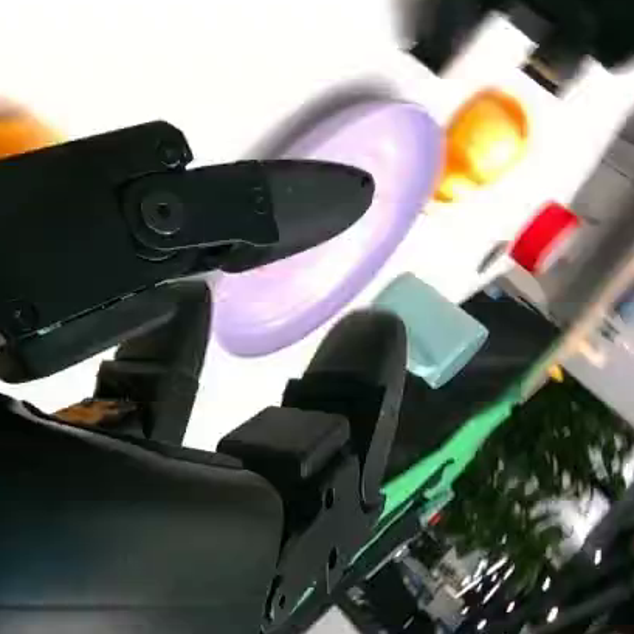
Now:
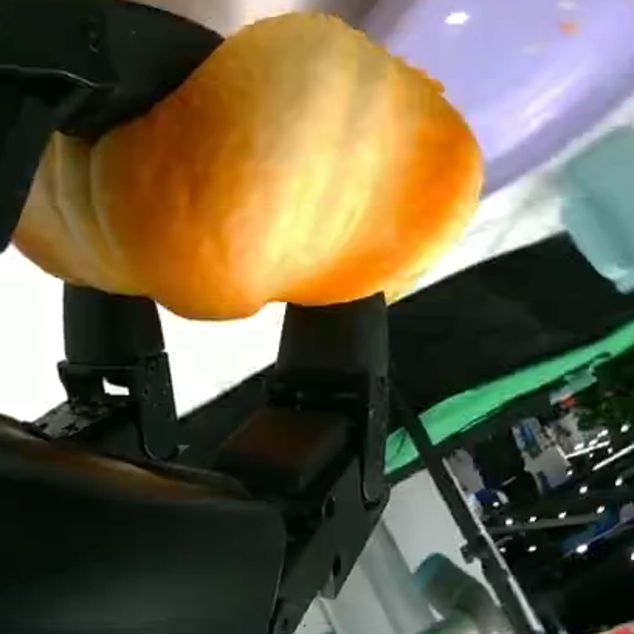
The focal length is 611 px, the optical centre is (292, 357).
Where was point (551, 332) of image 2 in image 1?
[401, 448]
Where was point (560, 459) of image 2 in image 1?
[452, 600]
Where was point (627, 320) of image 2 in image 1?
[457, 426]
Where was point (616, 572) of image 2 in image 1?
out of view
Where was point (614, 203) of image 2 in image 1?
[410, 323]
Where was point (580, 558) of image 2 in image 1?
out of view
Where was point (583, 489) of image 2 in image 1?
[480, 625]
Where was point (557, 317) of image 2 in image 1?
[403, 435]
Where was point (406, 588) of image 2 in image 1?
out of view
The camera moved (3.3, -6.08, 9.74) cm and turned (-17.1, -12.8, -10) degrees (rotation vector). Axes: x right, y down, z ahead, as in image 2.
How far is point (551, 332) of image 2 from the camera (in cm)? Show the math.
Same point in image 1: (401, 448)
Lens distortion: small
Corrected for the turn = (401, 448) rotated by (17.1, 12.8, 10) degrees = (547, 296)
Parallax in y = 296 - 332 = -36 px
Pixels from centre = 296 - 357 = -61 px
Depth = (focal length × move down - pixels from centre × move ahead) / parallax = (611 × (-6.08) - (-61) × 9.74) / (-36) = (-3714.88 - (-594.14)) / (-36) = -3120.74 / (-36) = 86.7 cm
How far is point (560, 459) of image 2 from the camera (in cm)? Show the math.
Same point in image 1: (452, 600)
Lens distortion: small
Corrected for the turn = (452, 600) rotated by (17.1, 12.8, 10) degrees = (560, 452)
Parallax in y = 452 - 459 = -7 px, too small to triangulate
Depth by eye ≈ 482.5 cm
